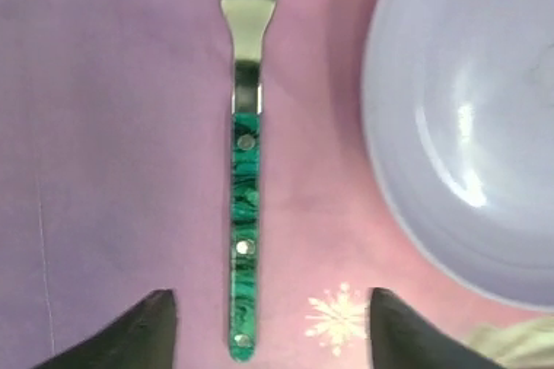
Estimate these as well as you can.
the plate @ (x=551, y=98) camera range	25 centimetres.
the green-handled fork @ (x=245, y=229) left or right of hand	Left.
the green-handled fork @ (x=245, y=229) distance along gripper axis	8 centimetres.
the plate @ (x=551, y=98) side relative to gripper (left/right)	Right.
